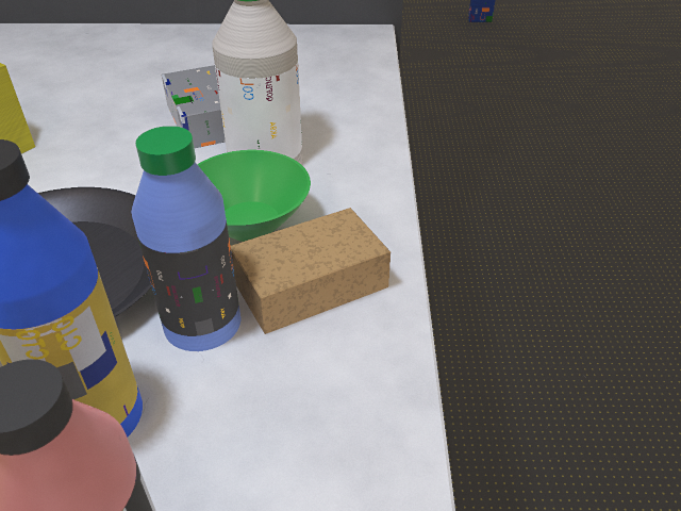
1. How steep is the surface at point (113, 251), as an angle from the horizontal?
0 degrees.
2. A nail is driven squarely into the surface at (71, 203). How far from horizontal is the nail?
52 degrees.
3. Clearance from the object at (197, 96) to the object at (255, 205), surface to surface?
0.09 metres.
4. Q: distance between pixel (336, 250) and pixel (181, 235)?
0.12 metres.
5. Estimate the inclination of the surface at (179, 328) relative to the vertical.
0 degrees.
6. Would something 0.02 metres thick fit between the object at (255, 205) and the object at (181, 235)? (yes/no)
Yes.
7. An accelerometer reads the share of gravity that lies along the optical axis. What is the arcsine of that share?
41 degrees.
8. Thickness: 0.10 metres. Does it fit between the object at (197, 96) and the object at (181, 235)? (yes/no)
Yes.
